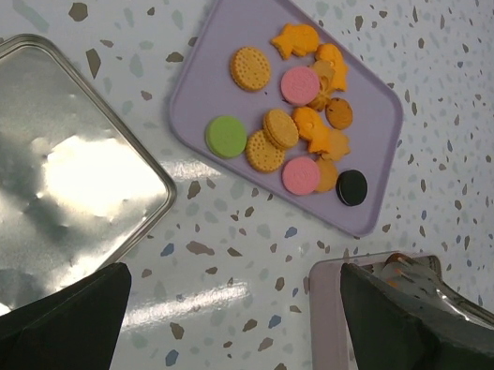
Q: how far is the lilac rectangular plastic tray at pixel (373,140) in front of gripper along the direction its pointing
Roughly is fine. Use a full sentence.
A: The forward offset of the lilac rectangular plastic tray at pixel (373,140) from the gripper's fingertips along the approach axis is 32cm.
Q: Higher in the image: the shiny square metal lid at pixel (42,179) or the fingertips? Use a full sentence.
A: In the image, the shiny square metal lid at pixel (42,179) appears higher than the fingertips.
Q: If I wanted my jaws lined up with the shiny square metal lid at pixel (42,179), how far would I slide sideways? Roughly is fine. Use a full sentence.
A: Taken left-right from the claw, the shiny square metal lid at pixel (42,179) is located 17cm to the left.
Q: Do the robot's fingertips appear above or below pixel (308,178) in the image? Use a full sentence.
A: The robot's fingertips appear below pixel (308,178) in the image.
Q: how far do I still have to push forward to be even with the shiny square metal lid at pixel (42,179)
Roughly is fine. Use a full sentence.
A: For the fingertips to be even with the shiny square metal lid at pixel (42,179), the arm must advance 14cm.
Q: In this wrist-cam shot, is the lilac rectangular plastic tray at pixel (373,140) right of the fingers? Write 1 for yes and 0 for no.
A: 1
